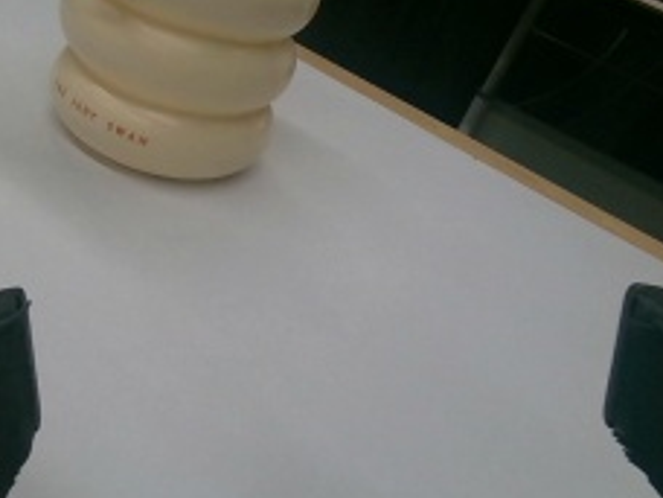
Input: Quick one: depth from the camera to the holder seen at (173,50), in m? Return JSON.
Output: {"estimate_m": 0.235}
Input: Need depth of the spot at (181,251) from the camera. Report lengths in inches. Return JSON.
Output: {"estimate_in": 9.4}
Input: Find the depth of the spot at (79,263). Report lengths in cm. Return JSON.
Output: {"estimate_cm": 21.2}
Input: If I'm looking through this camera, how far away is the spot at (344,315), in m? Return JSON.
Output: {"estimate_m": 0.247}
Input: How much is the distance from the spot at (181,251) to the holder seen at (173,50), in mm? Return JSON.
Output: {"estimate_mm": 76}
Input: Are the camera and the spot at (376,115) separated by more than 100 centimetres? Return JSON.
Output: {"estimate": false}
